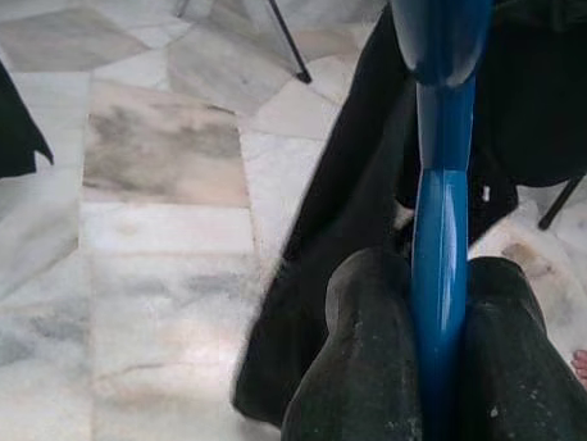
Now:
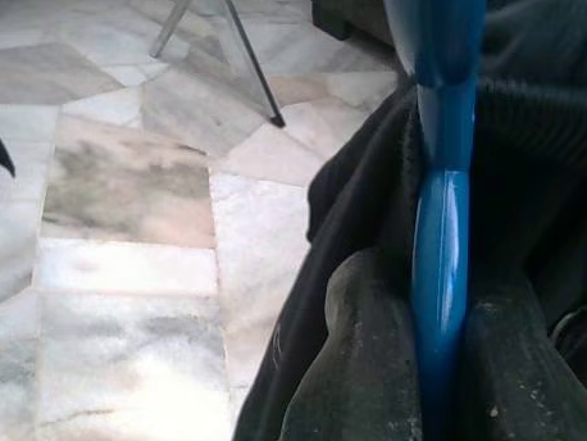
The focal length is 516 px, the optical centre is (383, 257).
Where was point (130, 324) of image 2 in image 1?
[173, 283]
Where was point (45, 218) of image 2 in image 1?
[86, 183]
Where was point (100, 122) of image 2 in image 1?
[130, 86]
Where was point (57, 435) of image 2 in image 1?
[113, 387]
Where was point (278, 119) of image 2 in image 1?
[305, 75]
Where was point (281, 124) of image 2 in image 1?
[307, 80]
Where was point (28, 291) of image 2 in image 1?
[76, 254]
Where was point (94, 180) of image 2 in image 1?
[128, 144]
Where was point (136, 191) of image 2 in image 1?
[169, 154]
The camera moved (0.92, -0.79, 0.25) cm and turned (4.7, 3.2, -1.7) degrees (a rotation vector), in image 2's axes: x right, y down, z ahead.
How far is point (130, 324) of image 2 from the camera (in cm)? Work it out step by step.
Same point in image 1: (173, 283)
Lens distortion: small
Without the rotation = (173, 283) rotated by (-4.7, -3.2, 1.7) degrees = (136, 320)
Parallax in x = 136 - 130 = 6 px, too small to triangulate
Estimated depth ≈ 84.2 cm
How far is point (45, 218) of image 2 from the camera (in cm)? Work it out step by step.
Same point in image 1: (86, 183)
Lens distortion: small
Without the rotation = (86, 183) rotated by (-4.7, -3.2, 1.7) degrees = (51, 215)
Parallax in x = 51 - 45 = 6 px, too small to triangulate
Estimated depth ≈ 93.2 cm
